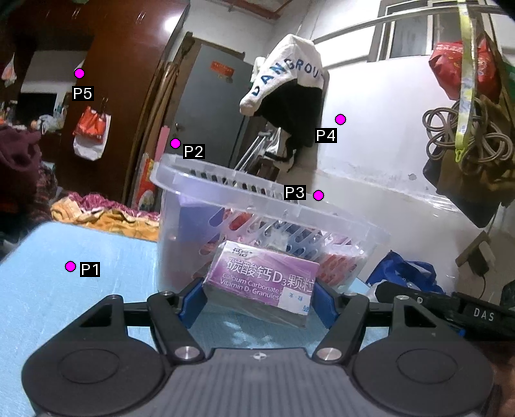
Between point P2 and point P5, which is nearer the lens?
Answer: point P5
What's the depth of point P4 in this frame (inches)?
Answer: 45
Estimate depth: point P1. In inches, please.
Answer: 8
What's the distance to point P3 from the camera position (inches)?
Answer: 48
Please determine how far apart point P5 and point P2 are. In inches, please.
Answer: 52
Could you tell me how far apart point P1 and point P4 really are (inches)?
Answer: 51
